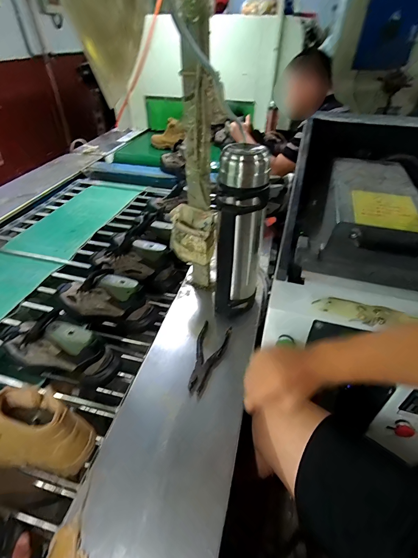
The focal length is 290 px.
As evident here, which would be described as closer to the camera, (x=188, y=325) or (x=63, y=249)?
(x=188, y=325)

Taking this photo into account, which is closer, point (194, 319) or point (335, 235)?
point (335, 235)

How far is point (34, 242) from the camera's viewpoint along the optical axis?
1.20m

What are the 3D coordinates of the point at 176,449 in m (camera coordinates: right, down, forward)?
(-0.059, 0.312, 0.541)

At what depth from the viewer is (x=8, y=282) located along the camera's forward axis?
37.07 inches

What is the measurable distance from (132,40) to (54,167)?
5.581 feet

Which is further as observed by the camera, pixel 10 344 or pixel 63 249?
pixel 63 249

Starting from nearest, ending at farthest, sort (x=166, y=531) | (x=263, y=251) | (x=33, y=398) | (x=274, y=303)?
(x=166, y=531) < (x=33, y=398) < (x=274, y=303) < (x=263, y=251)

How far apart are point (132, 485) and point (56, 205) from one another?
53.43 inches

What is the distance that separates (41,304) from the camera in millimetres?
878

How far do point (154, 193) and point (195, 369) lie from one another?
117.7 cm

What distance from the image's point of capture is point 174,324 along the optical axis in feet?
2.54

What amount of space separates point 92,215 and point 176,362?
0.92 m

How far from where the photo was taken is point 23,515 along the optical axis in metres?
0.76

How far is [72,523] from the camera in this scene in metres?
0.45

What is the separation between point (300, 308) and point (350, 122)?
2.377ft

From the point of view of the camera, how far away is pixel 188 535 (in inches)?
17.43

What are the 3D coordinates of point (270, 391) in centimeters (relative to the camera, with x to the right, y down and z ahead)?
(8.1, 14.9, 38.9)

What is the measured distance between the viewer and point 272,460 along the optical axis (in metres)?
0.59

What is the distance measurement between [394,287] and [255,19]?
1962 millimetres

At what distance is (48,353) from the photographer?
62.6cm

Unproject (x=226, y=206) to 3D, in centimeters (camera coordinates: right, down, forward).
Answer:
(3.5, -14.9, 60.3)

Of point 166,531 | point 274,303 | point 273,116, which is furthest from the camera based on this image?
point 273,116
